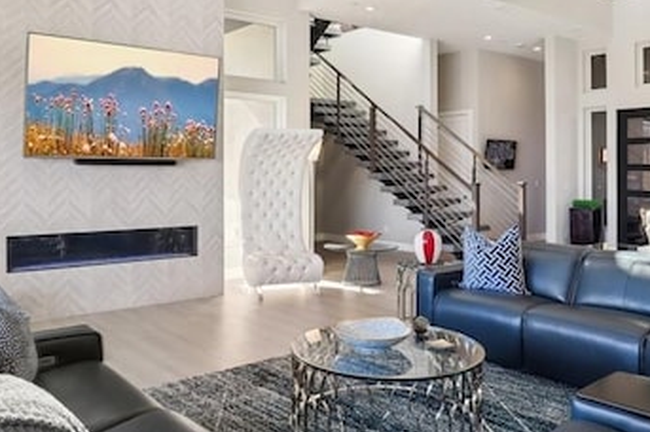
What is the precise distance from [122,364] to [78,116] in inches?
95.2

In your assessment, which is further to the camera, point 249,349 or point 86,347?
point 249,349

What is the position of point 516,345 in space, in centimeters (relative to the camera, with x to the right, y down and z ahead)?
(121, 81, 382)

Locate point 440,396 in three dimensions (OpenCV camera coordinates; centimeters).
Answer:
(65, 101, 342)

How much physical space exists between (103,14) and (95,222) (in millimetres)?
1955

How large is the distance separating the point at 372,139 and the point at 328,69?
1977mm

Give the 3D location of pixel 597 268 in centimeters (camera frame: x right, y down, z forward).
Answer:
(182, 34, 400)

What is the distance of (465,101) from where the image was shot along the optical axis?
10.1 metres

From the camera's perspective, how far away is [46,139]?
5.16 m

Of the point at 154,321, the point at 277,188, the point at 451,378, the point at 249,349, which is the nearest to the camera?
the point at 451,378

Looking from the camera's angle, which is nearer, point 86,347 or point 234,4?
point 86,347

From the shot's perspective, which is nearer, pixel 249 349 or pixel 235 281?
pixel 249 349

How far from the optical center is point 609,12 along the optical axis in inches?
343

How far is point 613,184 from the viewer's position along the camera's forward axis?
8.97 meters

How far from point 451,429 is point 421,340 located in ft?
1.45

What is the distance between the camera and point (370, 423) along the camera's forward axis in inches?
123

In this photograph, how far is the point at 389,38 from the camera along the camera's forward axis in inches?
406

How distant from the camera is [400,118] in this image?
1021cm

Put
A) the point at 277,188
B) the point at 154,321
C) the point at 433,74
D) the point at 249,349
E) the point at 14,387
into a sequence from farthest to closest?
1. the point at 433,74
2. the point at 277,188
3. the point at 154,321
4. the point at 249,349
5. the point at 14,387

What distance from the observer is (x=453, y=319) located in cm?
415

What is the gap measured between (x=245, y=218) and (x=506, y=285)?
3.13m

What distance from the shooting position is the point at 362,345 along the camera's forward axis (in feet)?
9.62

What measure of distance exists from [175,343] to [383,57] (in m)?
7.31
